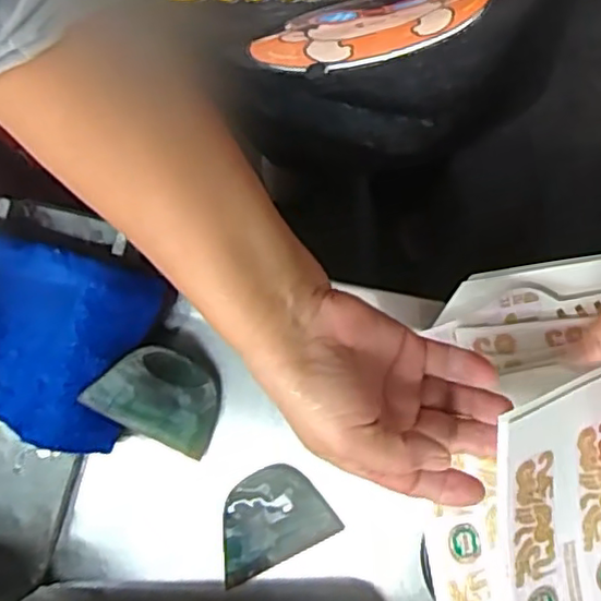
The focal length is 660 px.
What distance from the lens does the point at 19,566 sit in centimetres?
52.9

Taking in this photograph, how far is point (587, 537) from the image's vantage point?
1.284 ft

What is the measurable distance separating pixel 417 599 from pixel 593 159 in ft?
2.588

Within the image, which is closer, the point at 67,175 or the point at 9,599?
the point at 67,175

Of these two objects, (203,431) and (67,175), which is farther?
(203,431)

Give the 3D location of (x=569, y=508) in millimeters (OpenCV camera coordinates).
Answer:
(155, 117, 385)

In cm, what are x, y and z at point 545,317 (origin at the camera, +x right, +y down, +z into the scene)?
(16.8, 1.2, 44.2)

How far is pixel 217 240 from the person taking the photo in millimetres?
331

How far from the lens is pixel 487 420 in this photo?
36.3cm

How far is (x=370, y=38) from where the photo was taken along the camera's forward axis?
331mm

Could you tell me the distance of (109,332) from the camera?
1.591 feet

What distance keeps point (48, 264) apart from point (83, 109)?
0.221 meters

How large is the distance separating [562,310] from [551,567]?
155 mm

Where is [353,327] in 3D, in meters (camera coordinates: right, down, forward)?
(0.029, 0.012, 0.348)

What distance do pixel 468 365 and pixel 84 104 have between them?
236 mm

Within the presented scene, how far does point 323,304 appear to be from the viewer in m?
0.344

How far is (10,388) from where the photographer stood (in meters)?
0.509

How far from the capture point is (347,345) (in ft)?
1.134

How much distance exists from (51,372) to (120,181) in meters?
0.209

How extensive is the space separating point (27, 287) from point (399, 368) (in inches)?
11.26
